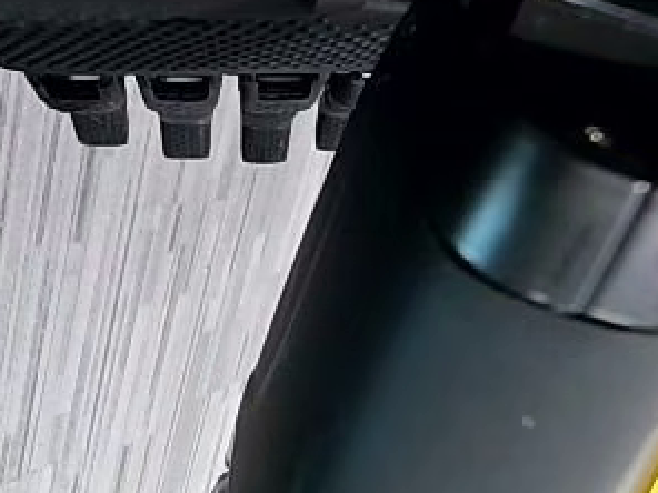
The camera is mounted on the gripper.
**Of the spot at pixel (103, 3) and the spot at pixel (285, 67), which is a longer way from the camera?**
The spot at pixel (285, 67).

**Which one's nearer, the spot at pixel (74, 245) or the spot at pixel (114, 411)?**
The spot at pixel (74, 245).

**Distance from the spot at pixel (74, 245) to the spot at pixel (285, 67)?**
95.1 cm.

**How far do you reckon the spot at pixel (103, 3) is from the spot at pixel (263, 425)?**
5.4 cm.

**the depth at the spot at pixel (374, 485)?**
7.9 cm.

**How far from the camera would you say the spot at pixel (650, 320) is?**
6.8 cm.

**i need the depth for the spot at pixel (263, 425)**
8.7 cm.

